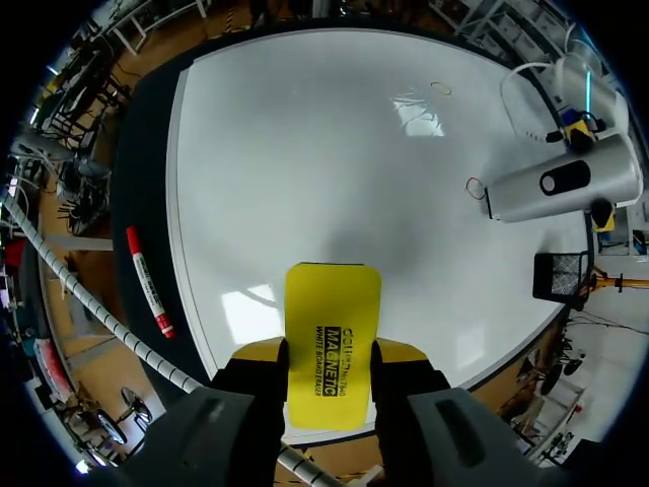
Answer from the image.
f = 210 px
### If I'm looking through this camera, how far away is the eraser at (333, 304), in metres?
It's 0.114 metres away.

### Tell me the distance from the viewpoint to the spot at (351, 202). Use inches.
7.9 inches from the camera.

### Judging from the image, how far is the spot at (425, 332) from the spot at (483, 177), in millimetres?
approx 209 millimetres

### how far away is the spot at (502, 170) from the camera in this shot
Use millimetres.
Close to 220 millimetres.

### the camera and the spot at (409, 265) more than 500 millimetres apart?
no

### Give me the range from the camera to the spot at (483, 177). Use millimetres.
215 millimetres, roughly.

